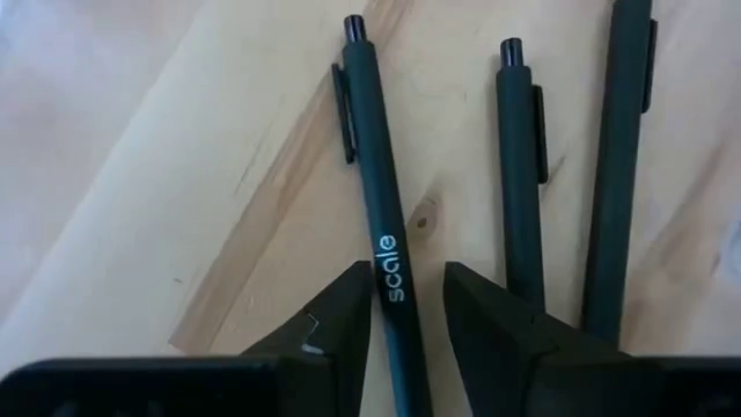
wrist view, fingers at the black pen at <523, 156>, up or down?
up
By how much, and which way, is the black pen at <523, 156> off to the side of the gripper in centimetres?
right: 3.0
